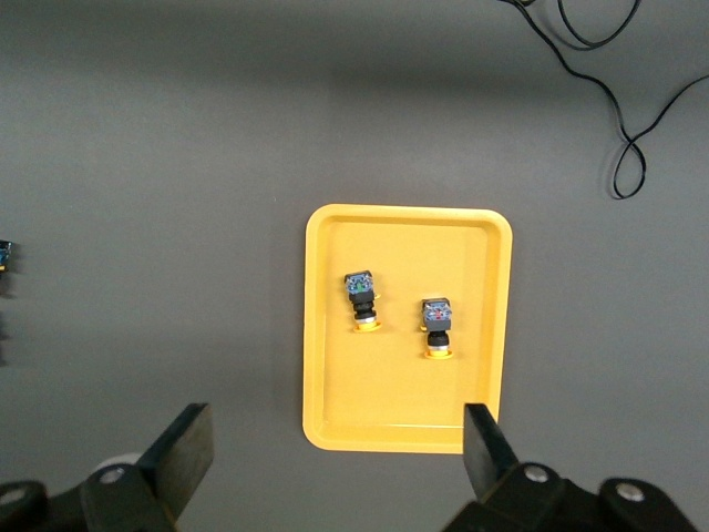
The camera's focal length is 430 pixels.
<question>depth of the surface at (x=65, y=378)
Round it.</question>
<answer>61 centimeters</answer>
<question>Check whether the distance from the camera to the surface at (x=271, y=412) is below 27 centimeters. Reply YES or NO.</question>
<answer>NO</answer>
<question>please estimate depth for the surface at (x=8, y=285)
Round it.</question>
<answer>59 centimeters</answer>
